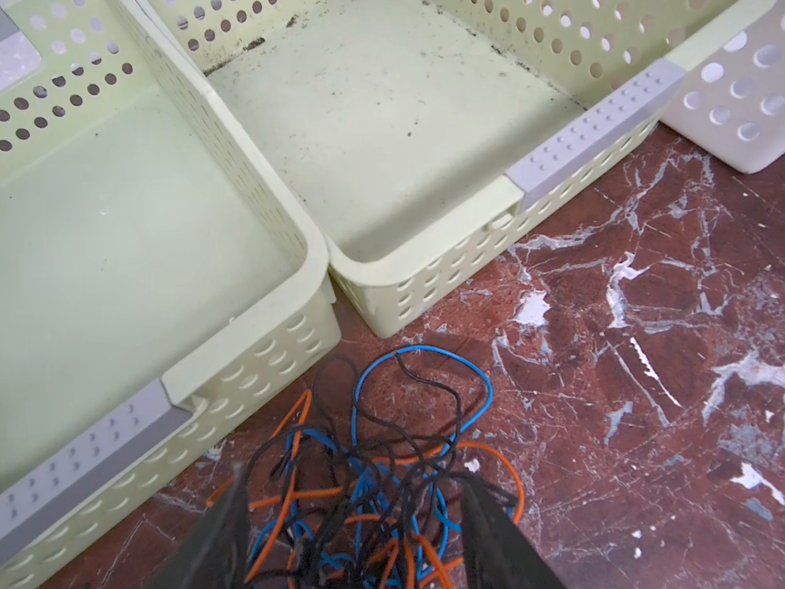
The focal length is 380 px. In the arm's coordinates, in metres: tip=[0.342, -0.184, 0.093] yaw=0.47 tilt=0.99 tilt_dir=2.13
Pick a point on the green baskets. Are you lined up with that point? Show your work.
Green baskets: at (312, 259)
Where the gripper would land if it went straight down: (380, 507)
Gap right in the picture ≈ -0.013 m
Gap up in the picture ≈ 0.064 m
Picture right, in the arm's axes = (cos(yaw), sin(yaw)) = (cos(0.47), sin(0.47)) = (0.892, 0.453)
Picture up, in the arm's axes = (-sin(yaw), cos(yaw)) = (-0.453, 0.892)
Move = gap right × picture right + gap up × picture up = -0.013 × (0.892, 0.453) + 0.064 × (-0.453, 0.892) = (-0.041, 0.051) m
Goal = tip + move = (0.342, -0.184) + (-0.041, 0.051) = (0.301, -0.133) m
Length of the move = √((-0.041)² + 0.051²) = 0.065 m
Lined up (within 0.02 m)? 0.065 ≥ 0.02, so no
